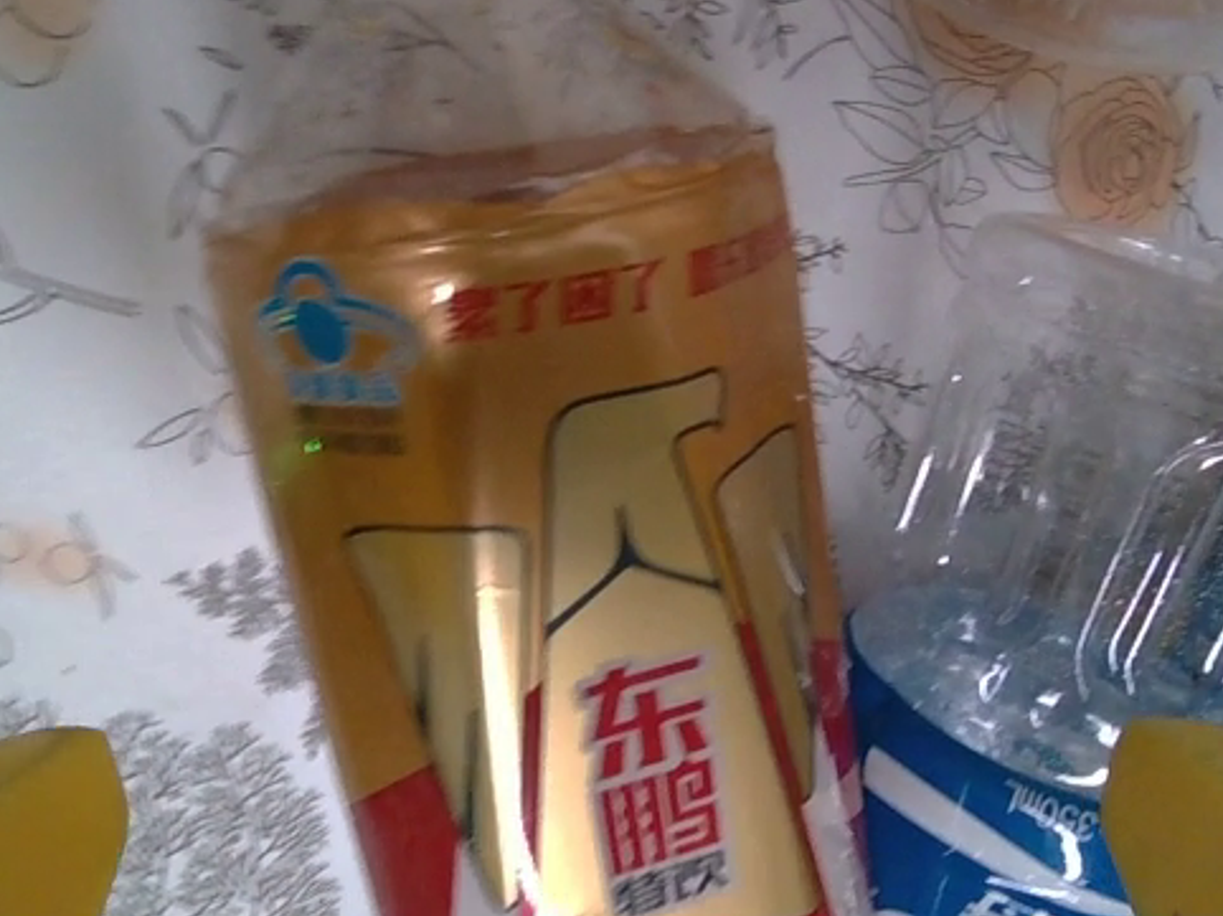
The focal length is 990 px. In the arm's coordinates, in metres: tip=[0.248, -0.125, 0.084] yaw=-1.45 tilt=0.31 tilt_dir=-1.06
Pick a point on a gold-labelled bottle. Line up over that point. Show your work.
Gold-labelled bottle: at (536, 562)
Where the gripper would land: (593, 731)
Gap right in the picture ~ -0.005 m
Gap up in the picture ~ 0.019 m
Picture right, in the arm's axes = (cos(yaw), sin(yaw)) = (cos(-1.45), sin(-1.45)) = (0.121, -0.993)
Picture up, in the arm's axes = (-sin(yaw), cos(yaw)) = (0.993, 0.121)
Move = gap right * picture right + gap up * picture up = -0.005 * (0.121, -0.993) + 0.019 * (0.993, 0.121) = (0.018, 0.007) m
New position = tip + move = (0.248, -0.125) + (0.018, 0.007) = (0.266, -0.118) m
Distance to move = sqrt(0.018**2 + 0.007**2) = 0.019 m
Lined up to begin with (within 0.02 m)? 0.019 < 0.02, so yes
